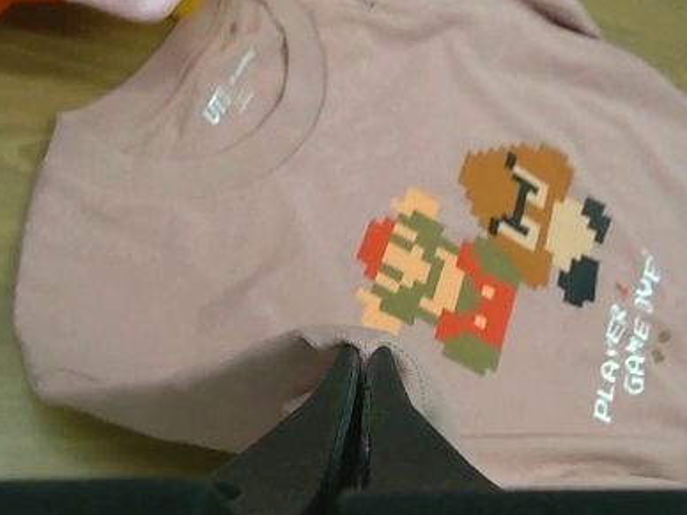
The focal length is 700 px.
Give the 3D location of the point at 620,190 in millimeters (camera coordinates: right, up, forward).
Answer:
(198, 48, 483)

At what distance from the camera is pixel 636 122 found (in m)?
0.52

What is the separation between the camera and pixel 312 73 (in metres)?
0.41

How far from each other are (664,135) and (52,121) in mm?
436

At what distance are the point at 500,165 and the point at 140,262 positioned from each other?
23.4cm

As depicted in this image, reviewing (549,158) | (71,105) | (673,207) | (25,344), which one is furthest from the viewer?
(673,207)

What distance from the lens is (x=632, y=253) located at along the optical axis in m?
0.46

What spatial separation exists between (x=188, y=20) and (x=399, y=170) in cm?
14.2

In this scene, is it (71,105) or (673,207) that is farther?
(673,207)

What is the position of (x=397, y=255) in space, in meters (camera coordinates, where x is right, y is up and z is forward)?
(0.030, 0.001, 0.384)

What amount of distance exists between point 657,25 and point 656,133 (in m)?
0.12

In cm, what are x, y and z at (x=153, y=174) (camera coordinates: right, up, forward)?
(-9.2, 4.0, 34.5)

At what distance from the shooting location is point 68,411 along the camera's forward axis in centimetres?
29.1

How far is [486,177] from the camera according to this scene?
43.3 centimetres

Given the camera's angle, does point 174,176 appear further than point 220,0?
No

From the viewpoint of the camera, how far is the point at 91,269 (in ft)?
1.04

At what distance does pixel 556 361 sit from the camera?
15.75 inches

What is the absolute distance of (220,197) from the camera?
354mm

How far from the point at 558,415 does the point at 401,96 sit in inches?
8.38

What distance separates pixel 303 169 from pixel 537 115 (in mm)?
188

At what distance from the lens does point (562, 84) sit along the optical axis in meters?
0.50

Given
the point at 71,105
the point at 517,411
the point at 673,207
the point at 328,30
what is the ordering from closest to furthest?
1. the point at 71,105
2. the point at 517,411
3. the point at 328,30
4. the point at 673,207

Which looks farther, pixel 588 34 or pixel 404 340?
pixel 588 34
